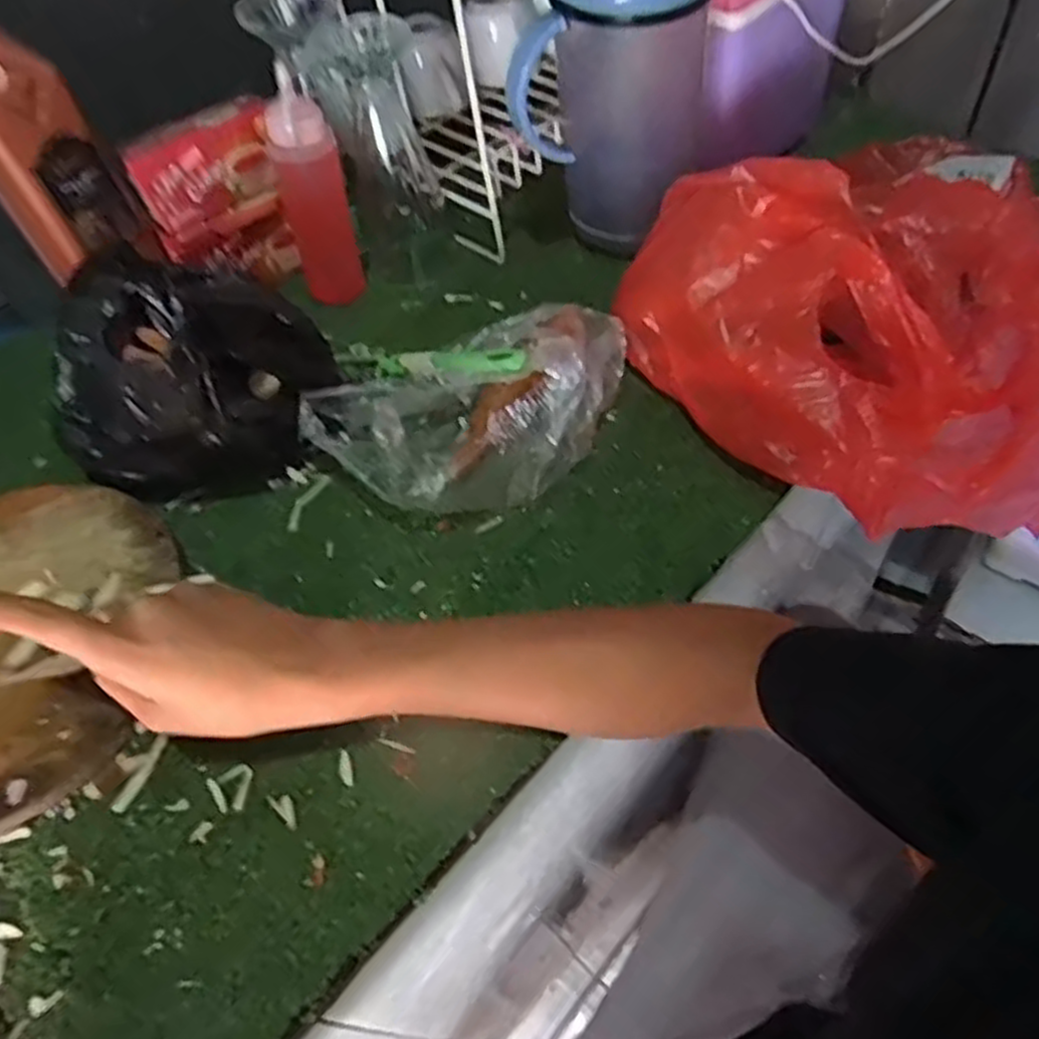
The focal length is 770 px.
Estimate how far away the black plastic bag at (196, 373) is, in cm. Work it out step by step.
Edge pixels: (53, 375), (341, 375)
Real size ≈ 19.0 cm
Size in the image = 341 − 53 = 288 px
Distance = focal length × real size ÷ size in the image = 770 × 19.0 ÷ 288 = 50.8 cm
